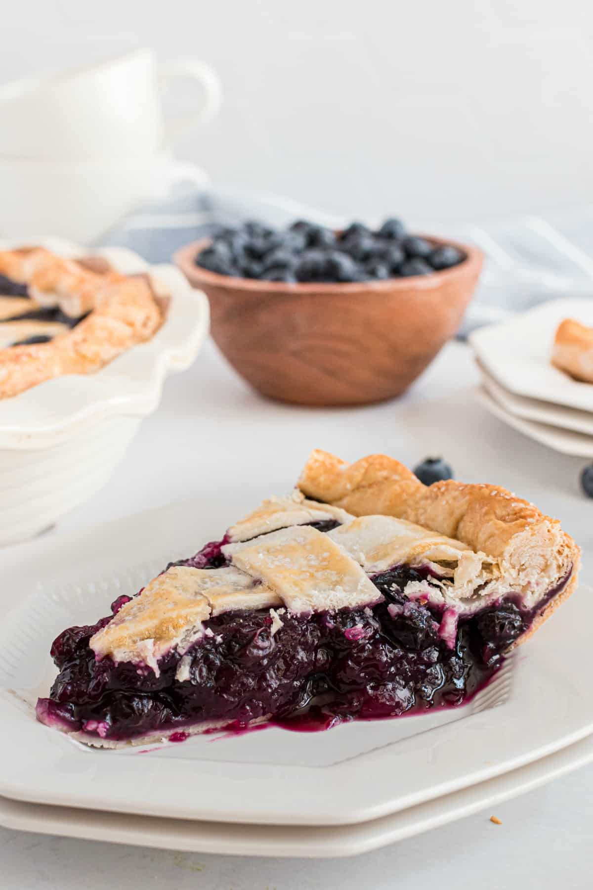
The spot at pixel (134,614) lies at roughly 31.4 cm from the camera.
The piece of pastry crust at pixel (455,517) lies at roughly 34.5 cm from the camera.
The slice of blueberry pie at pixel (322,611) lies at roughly 31.9 cm from the camera.
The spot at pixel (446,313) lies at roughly 48.5 cm from the camera.
